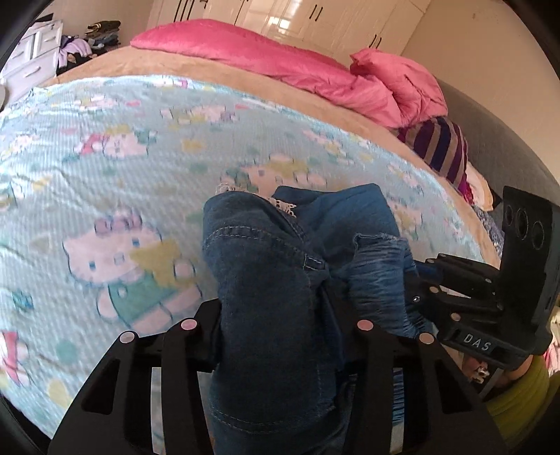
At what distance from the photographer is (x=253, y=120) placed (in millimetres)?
351

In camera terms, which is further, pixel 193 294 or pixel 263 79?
pixel 263 79

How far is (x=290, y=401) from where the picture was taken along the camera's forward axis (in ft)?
0.226

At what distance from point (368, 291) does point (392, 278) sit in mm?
17

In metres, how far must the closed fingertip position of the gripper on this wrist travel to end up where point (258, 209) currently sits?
0.050

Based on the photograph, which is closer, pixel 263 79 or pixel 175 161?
pixel 175 161

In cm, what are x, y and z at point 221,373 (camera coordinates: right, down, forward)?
(-2.3, 5.8, 7.1)

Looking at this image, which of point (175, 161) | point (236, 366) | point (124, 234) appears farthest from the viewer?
point (175, 161)

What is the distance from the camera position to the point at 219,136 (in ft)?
0.933

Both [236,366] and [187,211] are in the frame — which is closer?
[236,366]

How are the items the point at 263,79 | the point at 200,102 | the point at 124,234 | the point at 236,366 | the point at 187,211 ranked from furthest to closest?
the point at 263,79
the point at 200,102
the point at 187,211
the point at 124,234
the point at 236,366

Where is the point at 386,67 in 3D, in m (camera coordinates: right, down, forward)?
(0.449, -0.674, 0.612)

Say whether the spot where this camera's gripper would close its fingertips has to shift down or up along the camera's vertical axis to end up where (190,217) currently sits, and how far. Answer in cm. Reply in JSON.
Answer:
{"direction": "up", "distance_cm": 4.7}

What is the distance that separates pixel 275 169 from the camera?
275 mm

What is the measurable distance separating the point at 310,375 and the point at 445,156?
1050mm

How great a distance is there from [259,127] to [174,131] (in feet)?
0.475

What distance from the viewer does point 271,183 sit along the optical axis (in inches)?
10.04

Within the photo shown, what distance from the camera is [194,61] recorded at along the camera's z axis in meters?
0.583

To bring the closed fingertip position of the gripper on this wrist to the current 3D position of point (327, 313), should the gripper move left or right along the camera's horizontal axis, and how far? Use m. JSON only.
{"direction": "right", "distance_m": 0.023}

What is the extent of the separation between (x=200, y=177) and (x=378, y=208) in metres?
0.182

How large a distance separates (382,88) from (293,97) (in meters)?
0.427

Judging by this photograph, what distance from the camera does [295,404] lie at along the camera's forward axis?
6.9cm

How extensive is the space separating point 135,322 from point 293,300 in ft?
0.364

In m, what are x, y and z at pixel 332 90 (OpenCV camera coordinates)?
(0.205, -0.524, 0.665)

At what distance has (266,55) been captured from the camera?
0.634m

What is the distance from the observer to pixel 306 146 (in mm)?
352

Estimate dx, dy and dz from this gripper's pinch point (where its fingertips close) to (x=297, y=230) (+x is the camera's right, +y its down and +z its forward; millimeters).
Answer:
(13, -34, 13)
